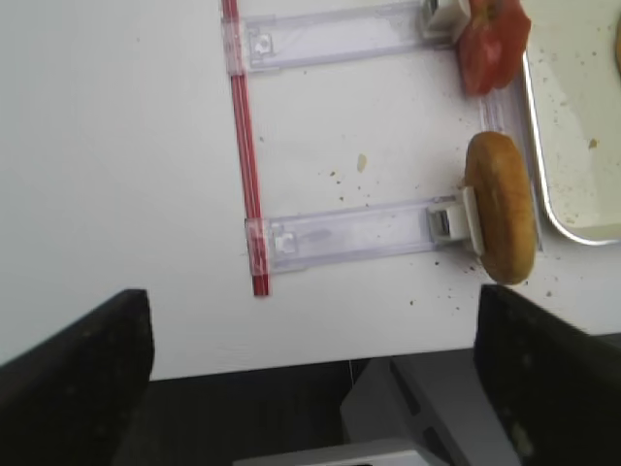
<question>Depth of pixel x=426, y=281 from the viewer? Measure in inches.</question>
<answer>Close to 12.5 inches.</answer>
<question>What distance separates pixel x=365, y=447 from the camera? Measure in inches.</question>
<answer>12.0 inches or so.</answer>
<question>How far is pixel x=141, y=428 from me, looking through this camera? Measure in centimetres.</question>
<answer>Depth: 84.5 centimetres.</answer>
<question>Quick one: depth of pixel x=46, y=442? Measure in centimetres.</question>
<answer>Looks like 7.7 centimetres.</answer>
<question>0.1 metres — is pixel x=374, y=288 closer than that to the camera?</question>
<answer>No.</answer>
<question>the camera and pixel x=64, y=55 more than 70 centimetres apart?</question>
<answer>No.</answer>
